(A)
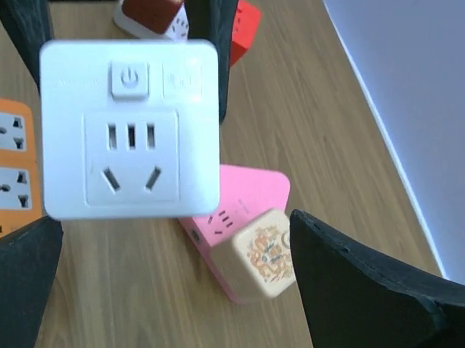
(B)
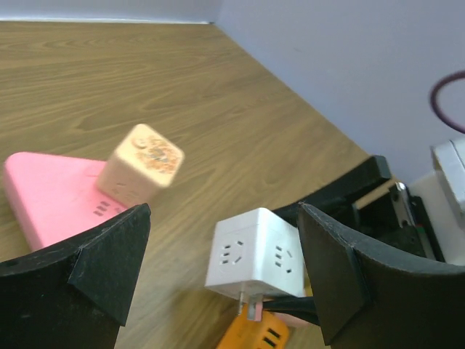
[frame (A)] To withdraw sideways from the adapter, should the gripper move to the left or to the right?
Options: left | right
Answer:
right
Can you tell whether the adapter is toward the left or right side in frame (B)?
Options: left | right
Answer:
left
